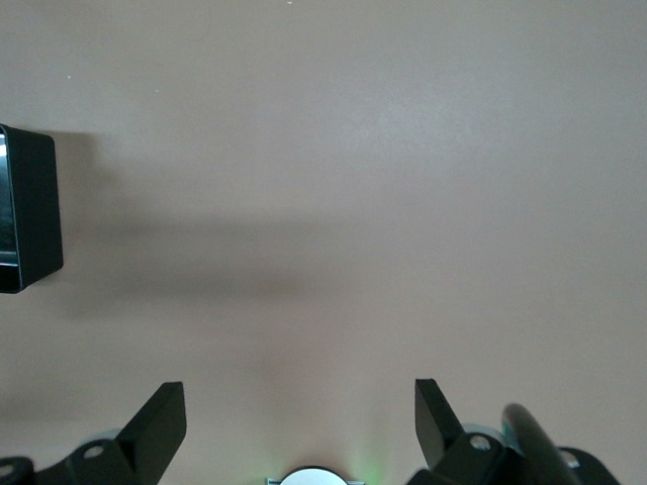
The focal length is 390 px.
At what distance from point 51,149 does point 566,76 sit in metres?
0.790

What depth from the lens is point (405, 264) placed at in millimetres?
636

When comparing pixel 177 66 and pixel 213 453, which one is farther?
pixel 213 453

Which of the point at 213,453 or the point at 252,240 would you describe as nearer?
the point at 252,240

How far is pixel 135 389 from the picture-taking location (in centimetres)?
70.2

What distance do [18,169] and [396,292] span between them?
1.901ft

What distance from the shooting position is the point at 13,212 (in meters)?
0.525

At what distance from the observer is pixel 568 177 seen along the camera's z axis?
1.964 ft

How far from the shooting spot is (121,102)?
0.605 m

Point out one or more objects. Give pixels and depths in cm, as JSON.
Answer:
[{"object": "box", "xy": [27, 207], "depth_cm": 55.4}]

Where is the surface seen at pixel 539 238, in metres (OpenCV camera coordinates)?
(0.339, -0.008, 0.619)

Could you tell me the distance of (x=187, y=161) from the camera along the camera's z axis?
2.031 feet

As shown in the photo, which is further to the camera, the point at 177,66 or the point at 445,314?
the point at 445,314

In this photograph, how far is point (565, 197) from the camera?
0.605 m

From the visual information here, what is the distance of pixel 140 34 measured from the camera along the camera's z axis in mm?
585

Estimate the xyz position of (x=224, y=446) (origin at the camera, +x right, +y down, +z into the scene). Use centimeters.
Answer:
(-18.7, 37.3, 71.8)

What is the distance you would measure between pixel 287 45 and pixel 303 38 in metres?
0.026

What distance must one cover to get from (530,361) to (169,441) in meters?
0.673
